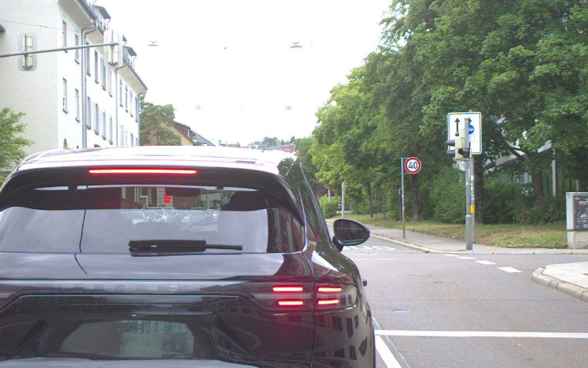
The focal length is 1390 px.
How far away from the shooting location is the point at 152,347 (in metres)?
5.27

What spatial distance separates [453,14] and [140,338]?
42.8m

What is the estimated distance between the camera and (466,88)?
43.5 m

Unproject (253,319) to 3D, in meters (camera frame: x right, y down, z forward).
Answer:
(-0.16, 0.52, 5.37)

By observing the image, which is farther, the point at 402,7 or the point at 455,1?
the point at 402,7

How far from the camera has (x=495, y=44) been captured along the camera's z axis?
43.4 metres

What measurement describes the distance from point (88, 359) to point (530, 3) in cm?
3855

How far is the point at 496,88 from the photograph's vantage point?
42600mm

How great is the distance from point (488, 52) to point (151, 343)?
129 ft

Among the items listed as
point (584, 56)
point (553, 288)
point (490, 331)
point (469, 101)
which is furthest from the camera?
point (469, 101)

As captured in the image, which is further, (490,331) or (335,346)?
(490,331)

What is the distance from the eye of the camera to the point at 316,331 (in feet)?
17.5

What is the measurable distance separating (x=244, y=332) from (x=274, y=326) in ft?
0.39

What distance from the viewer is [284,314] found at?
541 centimetres

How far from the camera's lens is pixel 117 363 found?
5324mm

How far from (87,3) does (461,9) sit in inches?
1172

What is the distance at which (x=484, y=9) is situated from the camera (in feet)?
141

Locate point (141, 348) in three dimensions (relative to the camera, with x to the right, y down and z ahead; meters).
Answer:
(-0.58, 0.62, 5.28)

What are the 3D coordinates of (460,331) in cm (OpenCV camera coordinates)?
(174, 152, 1440)

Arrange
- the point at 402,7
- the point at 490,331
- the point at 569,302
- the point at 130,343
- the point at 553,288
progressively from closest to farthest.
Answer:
the point at 130,343 → the point at 490,331 → the point at 569,302 → the point at 553,288 → the point at 402,7

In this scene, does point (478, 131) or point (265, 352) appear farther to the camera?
point (478, 131)

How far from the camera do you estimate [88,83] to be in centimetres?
7457

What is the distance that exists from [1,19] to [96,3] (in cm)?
895
